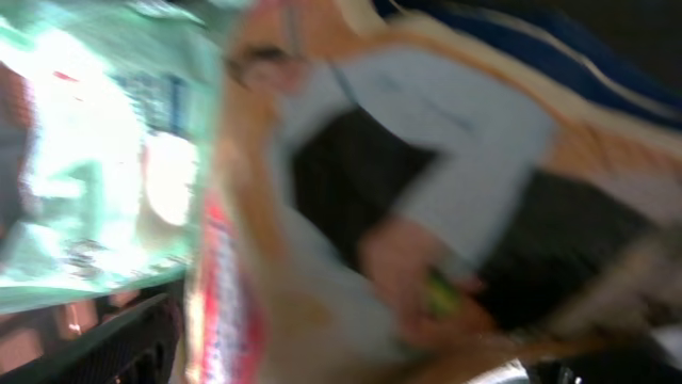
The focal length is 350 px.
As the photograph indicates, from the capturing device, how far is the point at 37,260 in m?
0.116

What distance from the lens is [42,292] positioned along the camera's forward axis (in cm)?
11.8

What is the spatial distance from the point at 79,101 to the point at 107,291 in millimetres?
72

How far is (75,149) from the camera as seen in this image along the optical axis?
110 mm

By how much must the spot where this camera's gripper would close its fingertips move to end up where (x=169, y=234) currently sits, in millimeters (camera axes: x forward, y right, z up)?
(31, -63, 19)

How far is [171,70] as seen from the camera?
0.094 metres

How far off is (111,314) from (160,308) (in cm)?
11.5

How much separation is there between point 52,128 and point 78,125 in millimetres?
12

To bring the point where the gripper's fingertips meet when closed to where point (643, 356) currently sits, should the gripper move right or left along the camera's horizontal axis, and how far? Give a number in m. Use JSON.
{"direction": "right", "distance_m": 0.054}

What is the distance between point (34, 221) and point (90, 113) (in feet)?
0.162

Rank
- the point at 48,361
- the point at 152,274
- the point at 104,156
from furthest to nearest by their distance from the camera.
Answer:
the point at 152,274
the point at 104,156
the point at 48,361

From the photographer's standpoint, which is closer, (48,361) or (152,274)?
(48,361)

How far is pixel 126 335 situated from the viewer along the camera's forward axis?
0.238 ft

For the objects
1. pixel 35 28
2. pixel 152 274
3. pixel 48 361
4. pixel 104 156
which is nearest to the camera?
pixel 48 361

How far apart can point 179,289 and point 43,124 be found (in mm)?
84

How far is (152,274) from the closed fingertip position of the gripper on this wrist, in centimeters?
8.2

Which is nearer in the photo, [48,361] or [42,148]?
[48,361]

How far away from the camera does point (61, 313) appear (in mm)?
146

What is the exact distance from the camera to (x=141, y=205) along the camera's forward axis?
0.385 ft

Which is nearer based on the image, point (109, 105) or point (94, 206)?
point (109, 105)

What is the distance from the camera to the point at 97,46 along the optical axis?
0.280ft

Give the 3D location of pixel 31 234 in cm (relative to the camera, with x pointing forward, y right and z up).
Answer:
(11.5, -10.5, -1.4)

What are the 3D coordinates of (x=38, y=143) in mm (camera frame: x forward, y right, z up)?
(110, -98, 16)

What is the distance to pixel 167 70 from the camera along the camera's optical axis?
93mm

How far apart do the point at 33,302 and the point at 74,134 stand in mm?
61

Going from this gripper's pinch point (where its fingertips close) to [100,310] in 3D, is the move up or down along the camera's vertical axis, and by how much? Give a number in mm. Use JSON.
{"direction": "down", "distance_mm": 23}

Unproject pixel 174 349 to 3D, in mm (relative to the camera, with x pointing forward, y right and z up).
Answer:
(92, -45, -42)
